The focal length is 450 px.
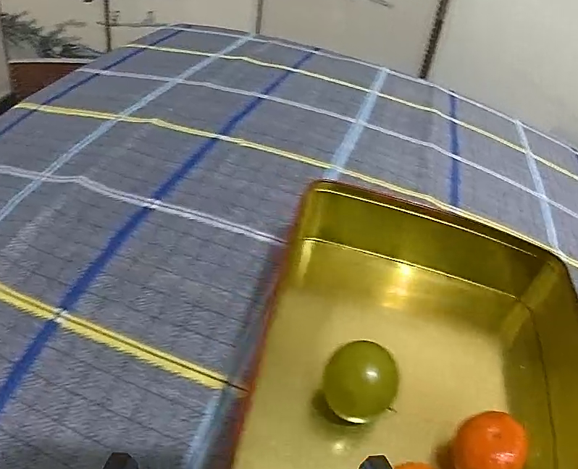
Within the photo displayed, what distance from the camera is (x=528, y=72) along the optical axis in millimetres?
814

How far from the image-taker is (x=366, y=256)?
284 mm

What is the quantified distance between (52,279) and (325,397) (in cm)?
17.1

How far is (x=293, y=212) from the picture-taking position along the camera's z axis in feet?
1.024

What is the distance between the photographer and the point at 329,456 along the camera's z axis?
18.1 cm

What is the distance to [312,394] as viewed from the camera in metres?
0.204

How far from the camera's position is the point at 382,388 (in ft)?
0.600

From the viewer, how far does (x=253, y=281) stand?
257 millimetres

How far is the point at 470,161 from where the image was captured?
435mm

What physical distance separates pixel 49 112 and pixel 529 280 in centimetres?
44.8

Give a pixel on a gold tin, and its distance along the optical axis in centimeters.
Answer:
[569, 320], 22.7 centimeters

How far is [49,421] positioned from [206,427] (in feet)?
0.248

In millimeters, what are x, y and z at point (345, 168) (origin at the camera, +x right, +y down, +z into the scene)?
(48, -57, 370)

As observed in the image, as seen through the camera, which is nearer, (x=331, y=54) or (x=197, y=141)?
(x=197, y=141)

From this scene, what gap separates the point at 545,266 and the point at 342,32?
0.891 metres

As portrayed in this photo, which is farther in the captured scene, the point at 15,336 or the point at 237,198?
the point at 237,198

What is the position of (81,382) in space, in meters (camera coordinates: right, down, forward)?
(-0.101, 0.068, 0.190)

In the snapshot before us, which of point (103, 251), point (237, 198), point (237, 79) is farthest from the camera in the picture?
point (237, 79)

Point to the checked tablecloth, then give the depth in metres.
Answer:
(27, 262), 0.243 metres
